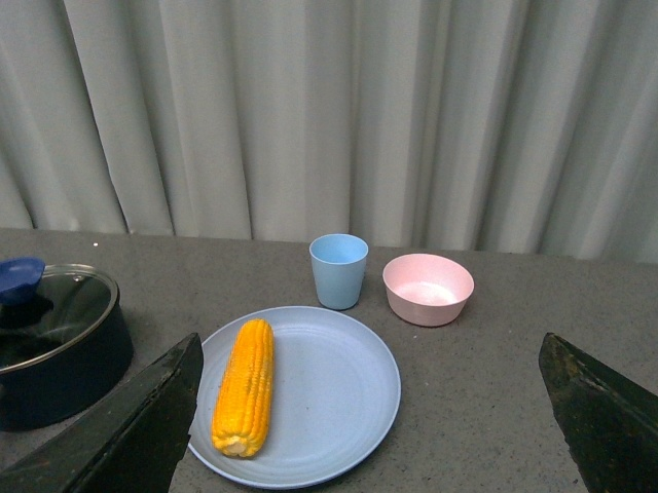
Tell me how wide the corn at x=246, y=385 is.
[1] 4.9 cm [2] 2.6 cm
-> [1] 4.9 cm
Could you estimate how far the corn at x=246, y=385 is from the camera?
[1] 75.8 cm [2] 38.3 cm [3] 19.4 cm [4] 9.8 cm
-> [2] 38.3 cm
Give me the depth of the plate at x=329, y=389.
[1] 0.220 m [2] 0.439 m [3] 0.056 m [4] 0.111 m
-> [2] 0.439 m
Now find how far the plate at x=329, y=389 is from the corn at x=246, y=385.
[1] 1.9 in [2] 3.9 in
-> [2] 3.9 in
